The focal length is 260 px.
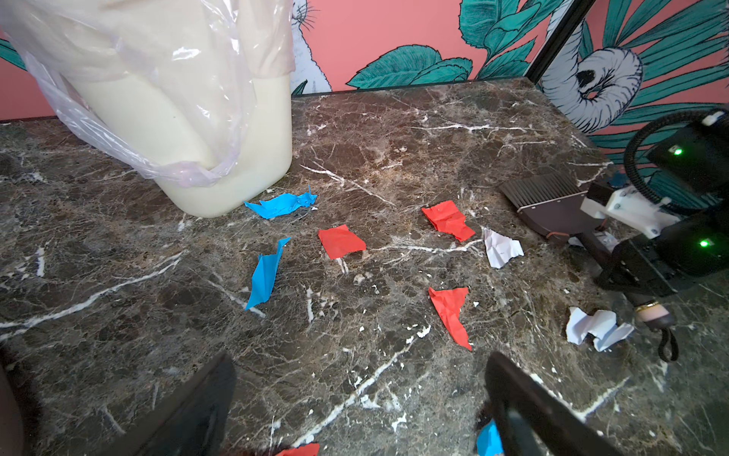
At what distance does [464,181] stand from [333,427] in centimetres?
39.7

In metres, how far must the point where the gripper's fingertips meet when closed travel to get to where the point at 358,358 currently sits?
0.226

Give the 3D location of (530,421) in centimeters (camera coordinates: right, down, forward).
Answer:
(4.8, 5.2, 7.0)

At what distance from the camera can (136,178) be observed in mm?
378

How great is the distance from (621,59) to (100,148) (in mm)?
910

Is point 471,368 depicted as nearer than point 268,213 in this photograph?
Yes

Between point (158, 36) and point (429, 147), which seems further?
point (429, 147)

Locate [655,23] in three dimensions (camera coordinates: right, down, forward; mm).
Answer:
(589, -361, 502)

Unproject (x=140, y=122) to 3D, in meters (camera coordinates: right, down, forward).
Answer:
(-0.181, -0.076, 0.213)

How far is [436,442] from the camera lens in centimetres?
26.7

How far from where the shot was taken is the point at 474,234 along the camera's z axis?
0.397m

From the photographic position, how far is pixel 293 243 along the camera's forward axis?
35.9 centimetres

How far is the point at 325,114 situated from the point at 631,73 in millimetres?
661

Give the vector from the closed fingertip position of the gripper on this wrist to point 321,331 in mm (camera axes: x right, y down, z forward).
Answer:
(-43, 73, 212)

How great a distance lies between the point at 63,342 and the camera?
0.879 ft

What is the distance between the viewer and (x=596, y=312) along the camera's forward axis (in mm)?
356

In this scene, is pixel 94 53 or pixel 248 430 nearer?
pixel 94 53

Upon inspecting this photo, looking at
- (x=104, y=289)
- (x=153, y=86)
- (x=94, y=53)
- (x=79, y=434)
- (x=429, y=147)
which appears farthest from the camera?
(x=429, y=147)

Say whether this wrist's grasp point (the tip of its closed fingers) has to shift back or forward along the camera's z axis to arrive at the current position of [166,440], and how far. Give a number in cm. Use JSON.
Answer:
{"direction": "back", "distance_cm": 3.1}

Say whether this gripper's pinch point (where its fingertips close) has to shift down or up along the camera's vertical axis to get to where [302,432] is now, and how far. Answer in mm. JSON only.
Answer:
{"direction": "down", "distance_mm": 148}

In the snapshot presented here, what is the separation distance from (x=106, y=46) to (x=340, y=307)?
0.295 metres

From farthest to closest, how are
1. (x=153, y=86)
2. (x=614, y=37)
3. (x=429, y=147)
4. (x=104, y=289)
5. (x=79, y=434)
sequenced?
(x=614, y=37) → (x=429, y=147) → (x=104, y=289) → (x=79, y=434) → (x=153, y=86)

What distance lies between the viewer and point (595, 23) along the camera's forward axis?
588mm

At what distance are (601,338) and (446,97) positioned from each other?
497mm

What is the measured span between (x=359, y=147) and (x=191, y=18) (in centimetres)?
31.3

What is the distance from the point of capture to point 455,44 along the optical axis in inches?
23.36

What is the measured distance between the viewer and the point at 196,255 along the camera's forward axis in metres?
0.333
